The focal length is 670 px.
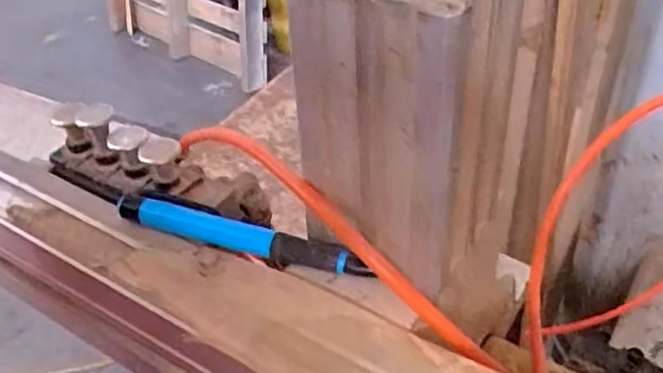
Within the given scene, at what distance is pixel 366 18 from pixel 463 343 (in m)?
0.129

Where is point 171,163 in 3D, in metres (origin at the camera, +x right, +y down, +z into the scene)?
(-0.073, -0.011, 0.308)

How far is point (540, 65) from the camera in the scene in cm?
53.7

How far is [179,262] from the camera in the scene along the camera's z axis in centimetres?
28.5

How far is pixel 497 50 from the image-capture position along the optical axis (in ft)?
0.809

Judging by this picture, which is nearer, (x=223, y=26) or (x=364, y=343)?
(x=364, y=343)

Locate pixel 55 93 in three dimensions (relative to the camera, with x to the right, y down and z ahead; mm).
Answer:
(-1079, -364, 2605)

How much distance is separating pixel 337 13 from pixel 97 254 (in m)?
0.163

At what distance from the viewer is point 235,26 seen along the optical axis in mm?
2305

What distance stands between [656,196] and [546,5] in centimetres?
37.5

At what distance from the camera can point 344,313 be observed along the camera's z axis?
26.0cm

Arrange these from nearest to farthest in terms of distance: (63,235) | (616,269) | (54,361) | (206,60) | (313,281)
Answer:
(313,281) < (63,235) < (616,269) < (54,361) < (206,60)

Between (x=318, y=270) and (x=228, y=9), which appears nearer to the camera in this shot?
(x=318, y=270)

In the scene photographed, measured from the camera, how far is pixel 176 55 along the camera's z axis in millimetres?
2453

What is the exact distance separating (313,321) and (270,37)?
2264 millimetres

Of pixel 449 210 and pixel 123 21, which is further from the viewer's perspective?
pixel 123 21

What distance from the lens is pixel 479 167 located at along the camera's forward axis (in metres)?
0.272

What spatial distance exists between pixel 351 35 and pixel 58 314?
0.234 m

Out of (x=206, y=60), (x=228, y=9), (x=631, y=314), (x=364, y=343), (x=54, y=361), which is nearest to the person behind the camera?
(x=364, y=343)

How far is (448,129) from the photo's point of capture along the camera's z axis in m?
0.234

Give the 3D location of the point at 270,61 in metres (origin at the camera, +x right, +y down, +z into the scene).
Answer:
(-0.227, -0.468, 2.477)

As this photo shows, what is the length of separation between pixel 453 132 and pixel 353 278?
0.252ft

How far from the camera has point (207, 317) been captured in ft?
0.854
